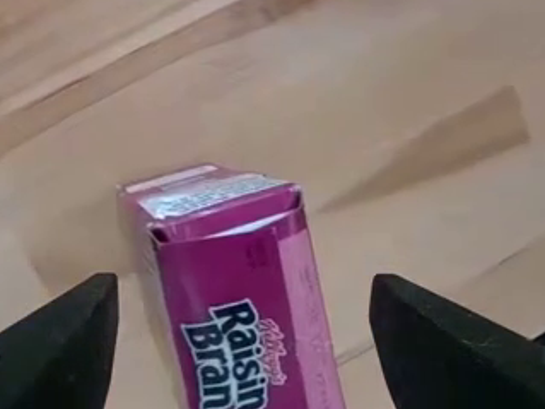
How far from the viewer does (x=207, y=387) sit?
146 mm

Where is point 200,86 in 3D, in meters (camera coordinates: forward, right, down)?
(0.256, -0.034, -0.055)

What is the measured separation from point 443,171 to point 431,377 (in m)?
0.232

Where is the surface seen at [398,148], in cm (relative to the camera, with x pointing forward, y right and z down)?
(29.6, 6.4, -2.9)

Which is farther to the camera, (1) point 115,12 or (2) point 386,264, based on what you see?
(2) point 386,264

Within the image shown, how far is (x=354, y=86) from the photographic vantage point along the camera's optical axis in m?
0.282

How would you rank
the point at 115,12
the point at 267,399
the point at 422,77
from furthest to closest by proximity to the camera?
the point at 422,77 → the point at 115,12 → the point at 267,399

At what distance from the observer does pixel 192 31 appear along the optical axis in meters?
0.251

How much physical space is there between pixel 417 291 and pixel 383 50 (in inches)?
8.15

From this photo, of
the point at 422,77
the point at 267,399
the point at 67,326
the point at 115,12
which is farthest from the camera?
the point at 422,77

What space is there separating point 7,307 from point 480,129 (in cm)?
25.7

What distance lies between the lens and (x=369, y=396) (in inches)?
12.41

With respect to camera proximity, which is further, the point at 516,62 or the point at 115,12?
the point at 516,62

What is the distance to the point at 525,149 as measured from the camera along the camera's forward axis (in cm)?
32.1

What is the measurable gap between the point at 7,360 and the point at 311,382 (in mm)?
104

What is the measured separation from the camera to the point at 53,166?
239mm

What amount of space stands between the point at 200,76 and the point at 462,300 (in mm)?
192

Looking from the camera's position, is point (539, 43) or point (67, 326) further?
point (539, 43)

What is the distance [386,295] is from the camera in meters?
0.102

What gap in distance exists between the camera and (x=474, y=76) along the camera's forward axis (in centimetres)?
30.2

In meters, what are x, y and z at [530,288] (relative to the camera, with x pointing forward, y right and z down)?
(0.338, 0.146, 0.048)

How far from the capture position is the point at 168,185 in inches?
8.70
